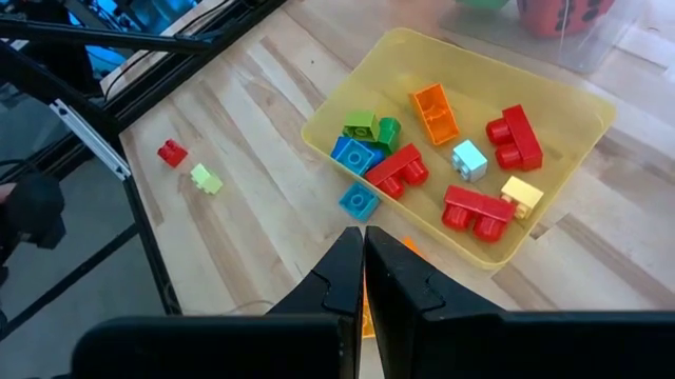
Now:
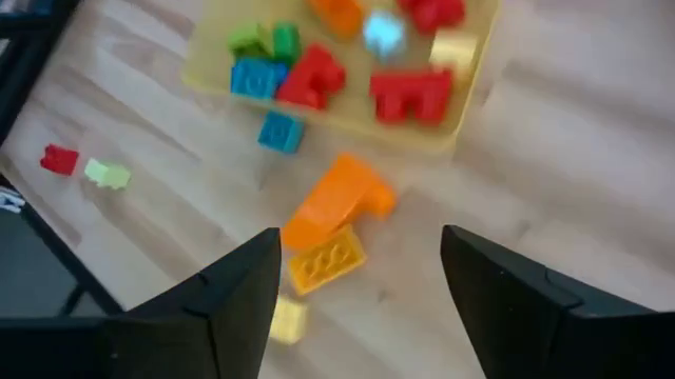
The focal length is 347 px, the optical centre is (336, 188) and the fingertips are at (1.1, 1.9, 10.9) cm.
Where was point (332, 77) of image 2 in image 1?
[416, 175]
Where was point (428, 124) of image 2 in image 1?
[483, 239]
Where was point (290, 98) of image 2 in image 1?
[377, 179]
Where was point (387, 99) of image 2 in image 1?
[456, 209]
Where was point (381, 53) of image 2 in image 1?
[463, 169]
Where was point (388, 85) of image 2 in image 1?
[460, 198]
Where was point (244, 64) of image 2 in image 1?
[351, 141]
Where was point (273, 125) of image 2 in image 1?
[355, 194]
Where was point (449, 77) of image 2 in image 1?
[513, 210]
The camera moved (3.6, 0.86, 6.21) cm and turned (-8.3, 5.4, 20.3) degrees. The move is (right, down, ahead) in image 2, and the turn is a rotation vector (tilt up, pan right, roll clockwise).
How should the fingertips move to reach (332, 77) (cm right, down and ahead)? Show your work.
Match in image 1: (416, 175)
Lens distortion: small
Corrected for the turn = (416, 175) rotated by (8.3, -5.4, -20.3) degrees = (366, 104)
Shift in x = 366 - 332 = 34 px
Pixels from centre = 366 - 336 = 30 px
Depth = (focal length * move right - pixels from centre * move ahead) / shift = (347 * 3.6 - 30 * 6.21) / 34 = (1249.2 - 186.3) / 34 = 1062.9 / 34 = 31.3 cm
Right of the camera = (x - centre x) * depth / focal length = (332 - 336) * 31.3 / 347 = -0.4 cm
Down from the camera = (y - centre y) * depth / focal length = (77 - 188) * 31.3 / 347 = -10.0 cm
From the fingertips = (right, down, depth) - fingertips = (-0.4, -10.0, 31.3) - (1.1, 1.9, 10.9) = (-1.5, -11.9, 20.4) cm
Would closing now pinch that exact spot? no
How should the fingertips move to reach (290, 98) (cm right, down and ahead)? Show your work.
Match in image 1: (377, 179)
Lens distortion: small
Corrected for the turn = (377, 179) rotated by (8.3, -5.4, -20.3) degrees = (331, 121)
Shift in x = 331 - 290 = 41 px
Pixels from centre = 331 - 336 = -5 px
Depth = (focal length * move right - pixels from centre * move ahead) / shift = (347 * 3.6 - (-5) * 6.21) / 41 = (1249.2 - (-31.05)) / 41 = 1280.25 / 41 = 31.2 cm
Right of the camera = (x - centre x) * depth / focal length = (290 - 336) * 31.2 / 347 = -4.1 cm
Down from the camera = (y - centre y) * depth / focal length = (98 - 188) * 31.2 / 347 = -8.1 cm
From the fingertips = (right, down, depth) - fingertips = (-4.1, -8.1, 31.2) - (1.1, 1.9, 10.9) = (-5.2, -10.0, 20.3) cm
Would closing now pinch that exact spot? no
